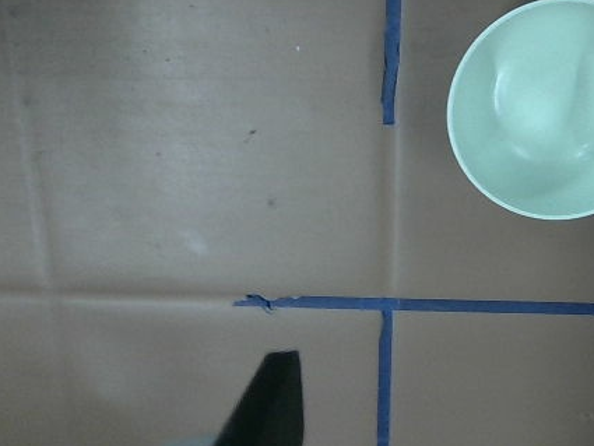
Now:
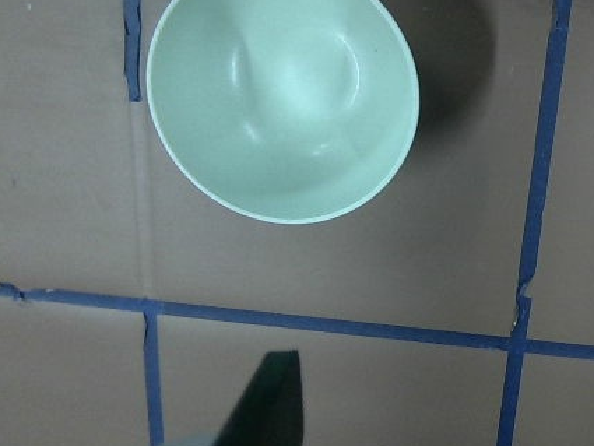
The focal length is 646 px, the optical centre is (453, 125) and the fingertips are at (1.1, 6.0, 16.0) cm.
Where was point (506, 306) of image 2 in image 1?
out of view
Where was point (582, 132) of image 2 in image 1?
out of view
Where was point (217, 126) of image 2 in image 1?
[484, 142]
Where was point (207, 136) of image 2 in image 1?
[477, 148]
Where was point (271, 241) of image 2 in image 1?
[503, 238]
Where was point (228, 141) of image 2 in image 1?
[492, 154]
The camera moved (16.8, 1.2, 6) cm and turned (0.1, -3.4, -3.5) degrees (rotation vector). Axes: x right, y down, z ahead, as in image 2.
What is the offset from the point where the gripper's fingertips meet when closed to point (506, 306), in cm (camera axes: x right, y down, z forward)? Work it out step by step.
Same point in image 1: out of view, so can't triangulate
Depth ≈ 40.0 cm
Right of the camera = (x − centre x) × depth / focal length = (506 − 453) × 40.0 / 646 = 3.3 cm
Down from the camera = (y − centre y) × depth / focal length = (306 − 125) × 40.0 / 646 = 11.2 cm
Offset = (right, down, depth) − fingertips = (3.3, 11.2, 40.0) − (1.1, 6.0, 16.0) = (2.2, 5.2, 24.0) cm
Would closing now pinch that exact spot? no
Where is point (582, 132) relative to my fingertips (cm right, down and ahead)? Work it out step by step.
Same point in image 1: out of view, so can't triangulate
Depth ≈ 36.5 cm
Right of the camera = (x − centre x) × depth / focal length = (582 − 453) × 36.5 / 646 = 7.3 cm
Down from the camera = (y − centre y) × depth / focal length = (132 − 125) × 36.5 / 646 = 0.4 cm
Offset = (right, down, depth) − fingertips = (7.3, 0.4, 36.5) − (1.1, 6.0, 16.0) = (6.2, -5.6, 20.5) cm
Would closing now pinch that exact spot? no
